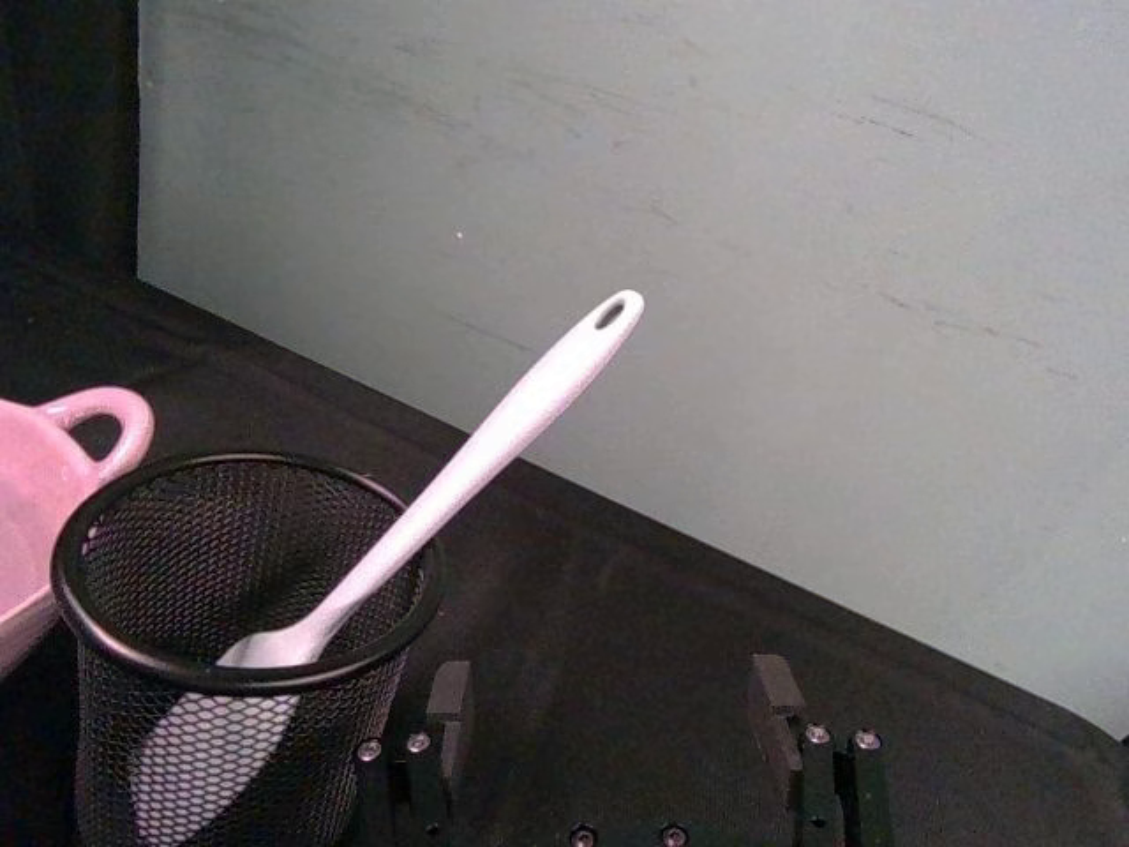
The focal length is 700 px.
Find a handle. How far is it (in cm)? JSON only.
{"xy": [583, 353], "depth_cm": 19.0}
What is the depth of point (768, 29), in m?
0.581
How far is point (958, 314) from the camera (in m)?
0.614
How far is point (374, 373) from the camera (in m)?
0.824
